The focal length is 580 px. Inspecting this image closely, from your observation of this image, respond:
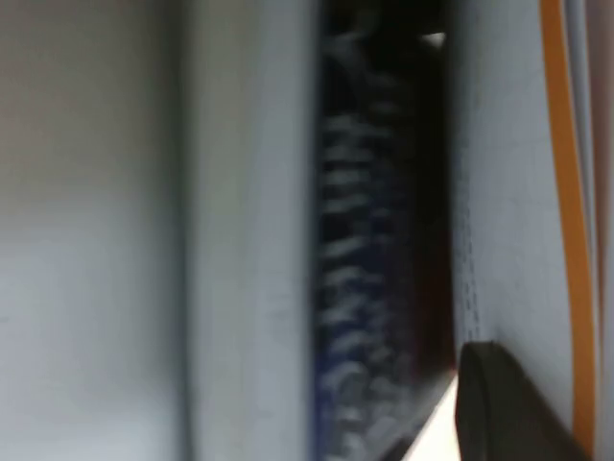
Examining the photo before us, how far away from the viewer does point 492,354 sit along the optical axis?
0.10 meters

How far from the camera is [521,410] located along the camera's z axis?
8.4cm

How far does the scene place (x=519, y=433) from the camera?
0.08 meters

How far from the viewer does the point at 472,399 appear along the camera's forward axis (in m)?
0.10
